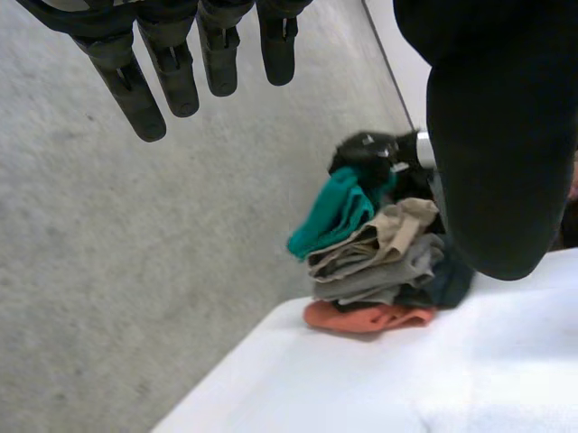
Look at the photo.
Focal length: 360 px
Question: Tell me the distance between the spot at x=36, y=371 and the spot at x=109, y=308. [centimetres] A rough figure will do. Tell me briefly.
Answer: The 3D distance between the spot at x=36, y=371 and the spot at x=109, y=308 comes to 14 cm.

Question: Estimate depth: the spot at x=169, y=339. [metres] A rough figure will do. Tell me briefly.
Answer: The camera is separated from the spot at x=169, y=339 by 0.72 m.

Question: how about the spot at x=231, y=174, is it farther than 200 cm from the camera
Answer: no

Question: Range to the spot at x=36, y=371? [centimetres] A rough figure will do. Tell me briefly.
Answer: Measured from the camera, the spot at x=36, y=371 is 54 cm away.

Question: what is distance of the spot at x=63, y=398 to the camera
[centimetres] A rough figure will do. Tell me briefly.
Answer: The distance from the camera to the spot at x=63, y=398 is 56 cm.

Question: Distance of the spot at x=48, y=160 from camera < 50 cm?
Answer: no

